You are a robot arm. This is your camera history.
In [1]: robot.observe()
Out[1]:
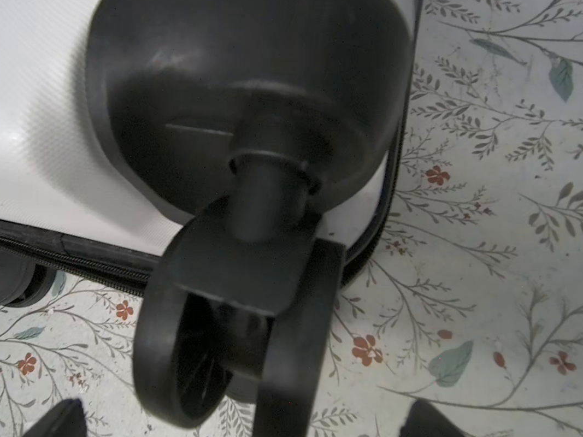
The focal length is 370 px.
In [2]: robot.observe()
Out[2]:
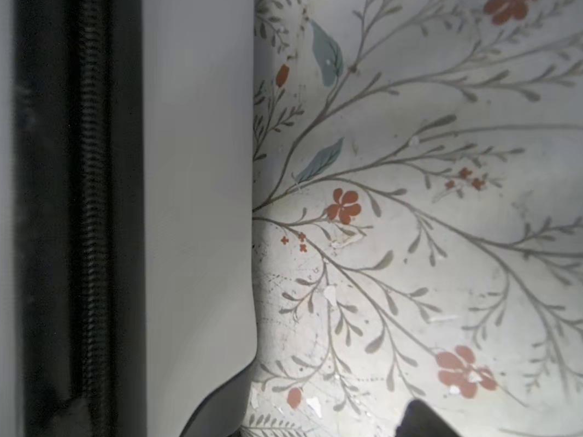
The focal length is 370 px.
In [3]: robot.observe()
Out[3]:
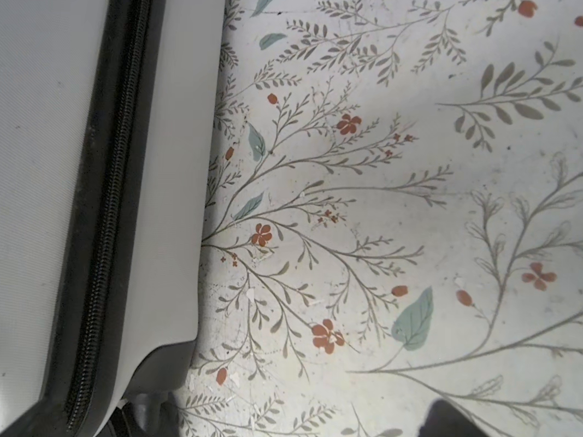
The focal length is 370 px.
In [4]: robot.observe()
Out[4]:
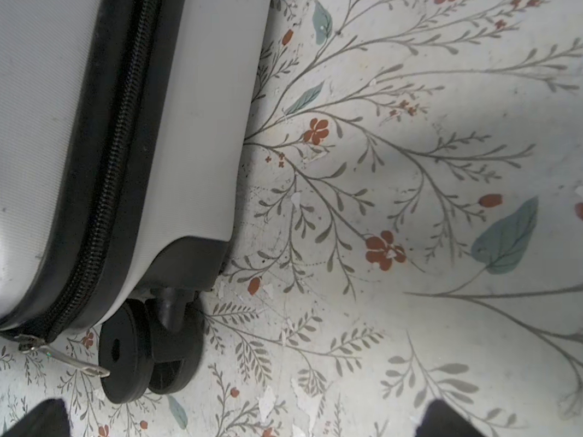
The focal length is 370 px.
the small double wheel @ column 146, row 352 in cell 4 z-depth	20.1 centimetres
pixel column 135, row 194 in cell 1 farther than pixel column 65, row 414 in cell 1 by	3.2 centimetres
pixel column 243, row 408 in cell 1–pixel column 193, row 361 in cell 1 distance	17.9 centimetres
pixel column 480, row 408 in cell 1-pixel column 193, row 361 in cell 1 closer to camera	Pixel column 193, row 361 in cell 1
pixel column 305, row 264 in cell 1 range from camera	8.0 centimetres
